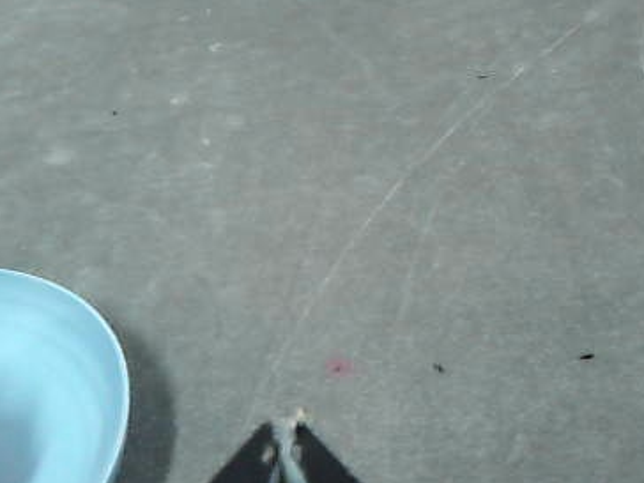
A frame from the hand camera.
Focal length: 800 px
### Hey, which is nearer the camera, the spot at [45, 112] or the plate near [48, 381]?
Of the spot at [45, 112] and the plate near [48, 381], nearest the camera position is the plate near [48, 381].

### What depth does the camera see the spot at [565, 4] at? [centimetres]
The depth of the spot at [565, 4] is 56.4 cm.

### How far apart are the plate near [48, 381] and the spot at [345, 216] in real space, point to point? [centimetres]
As the crow flies, the plate near [48, 381] to the spot at [345, 216] is 15.4 cm.

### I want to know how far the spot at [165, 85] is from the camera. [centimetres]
From the lens, the spot at [165, 85] is about 51.7 cm away.

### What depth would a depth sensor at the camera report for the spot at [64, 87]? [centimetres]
The spot at [64, 87] has a depth from the camera of 52.9 cm.

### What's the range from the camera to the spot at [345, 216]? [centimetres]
Looking through the camera, the spot at [345, 216] is about 37.6 cm away.

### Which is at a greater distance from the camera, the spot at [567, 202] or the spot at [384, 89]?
Between the spot at [567, 202] and the spot at [384, 89], the more distant from the lens is the spot at [384, 89].

